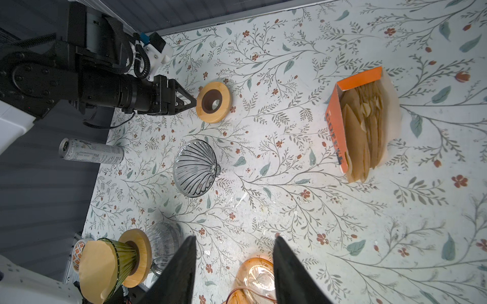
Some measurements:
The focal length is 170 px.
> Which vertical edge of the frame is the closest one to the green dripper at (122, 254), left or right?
left
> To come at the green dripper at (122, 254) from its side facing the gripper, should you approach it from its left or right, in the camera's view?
right
